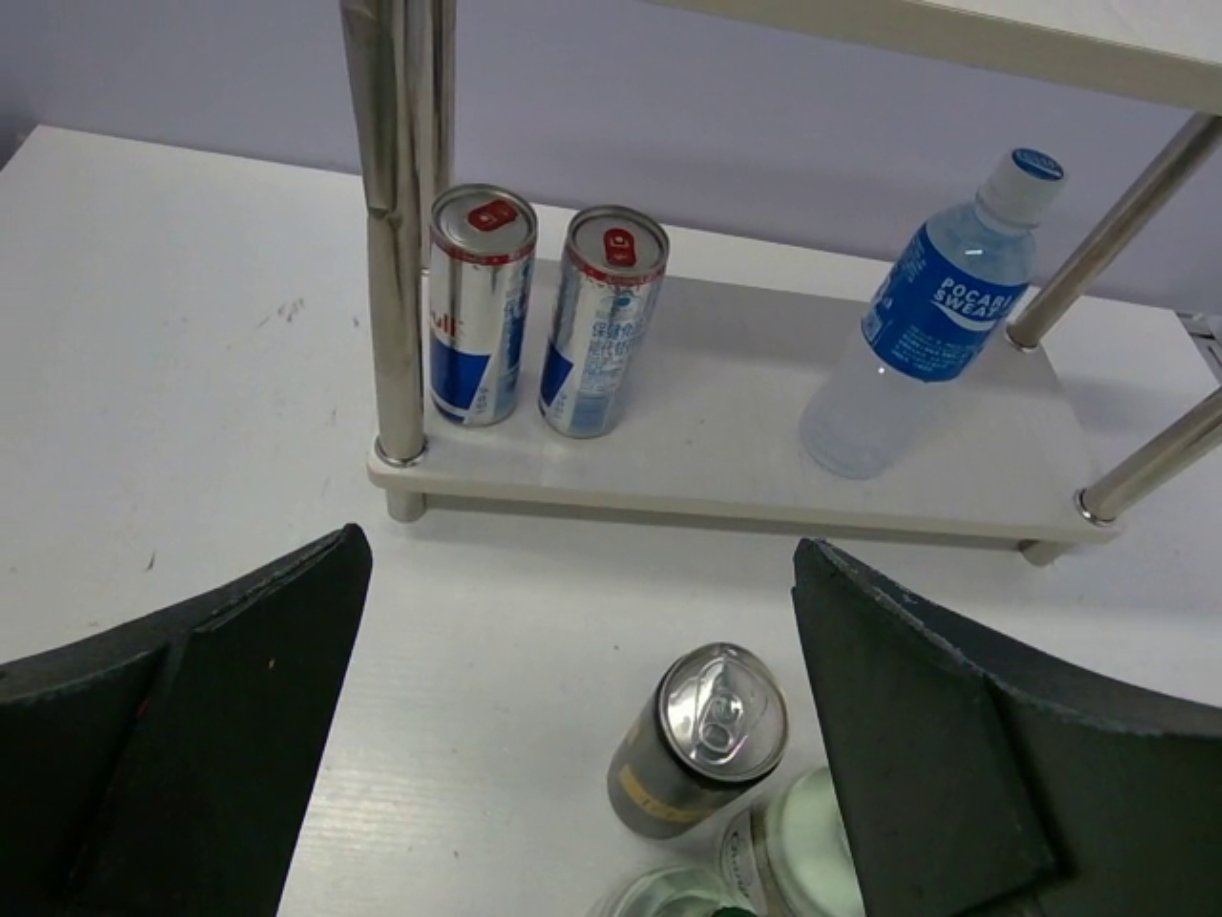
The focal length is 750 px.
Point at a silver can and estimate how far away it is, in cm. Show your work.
Location: (613, 268)
Edges: (553, 313), (645, 331)
Span in pixels = √((645 − 553)² + (331 − 313)²) = 94 px
Actual span ≈ 4.9 cm
Depth = focal length × actual span ÷ span in pixels = 750 × 4.9 ÷ 94 = 39.1 cm
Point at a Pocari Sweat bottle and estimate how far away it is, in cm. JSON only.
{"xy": [961, 276], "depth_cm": 36.2}
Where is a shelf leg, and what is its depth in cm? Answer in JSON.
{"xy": [1190, 148], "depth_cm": 44.9}
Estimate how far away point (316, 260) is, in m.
0.59
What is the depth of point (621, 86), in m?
0.60
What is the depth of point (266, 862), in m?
0.11
